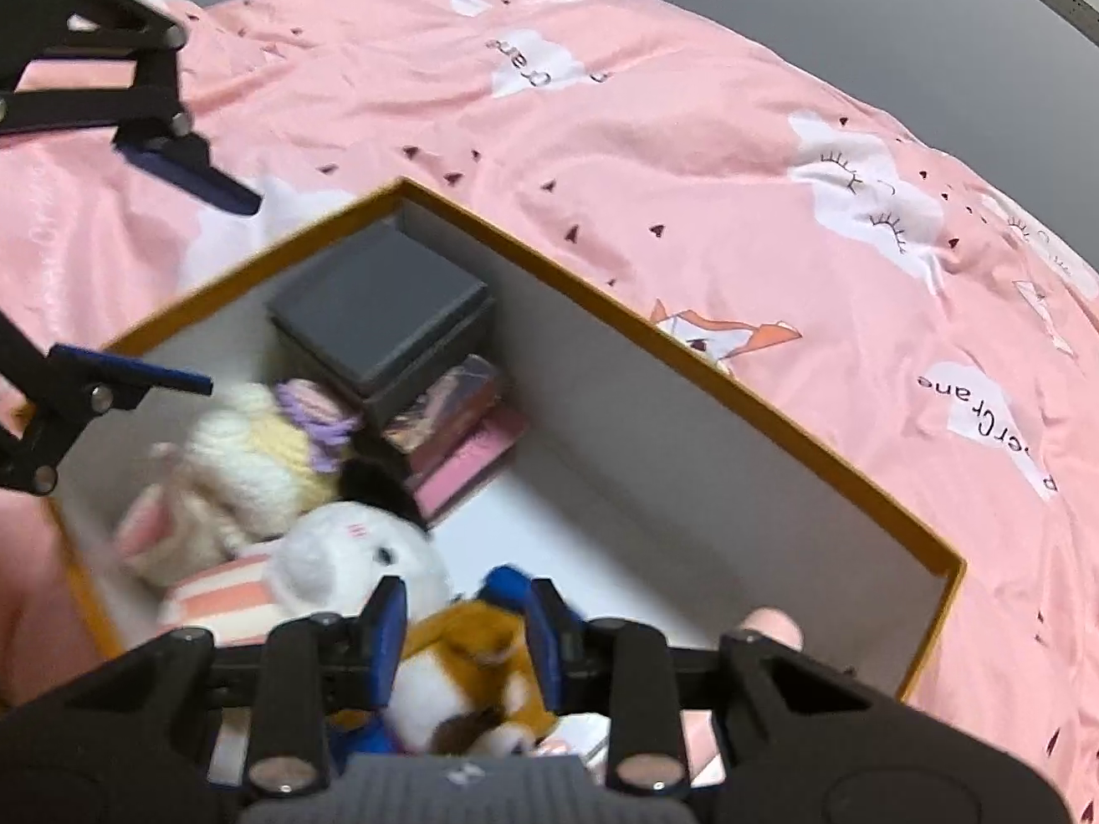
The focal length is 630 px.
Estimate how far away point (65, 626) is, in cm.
24.7
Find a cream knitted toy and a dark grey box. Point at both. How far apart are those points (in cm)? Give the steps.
Cream knitted toy: pixel (244, 451), depth ≈ 23.4 cm
Dark grey box: pixel (382, 304), depth ≈ 25.7 cm
Gap across the image ≈ 8.0 cm
Depth gap = 25.7 - 23.4 = 2.3 cm
Distance = √(gap across the image² + depth gap²) = √(8.0² + 2.3²) = 8.3 cm
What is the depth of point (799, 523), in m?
0.21
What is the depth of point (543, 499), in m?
0.30
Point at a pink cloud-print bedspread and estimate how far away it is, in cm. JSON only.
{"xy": [729, 175], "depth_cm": 49.1}
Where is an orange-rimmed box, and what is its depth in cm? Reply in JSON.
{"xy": [646, 338], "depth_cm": 22.3}
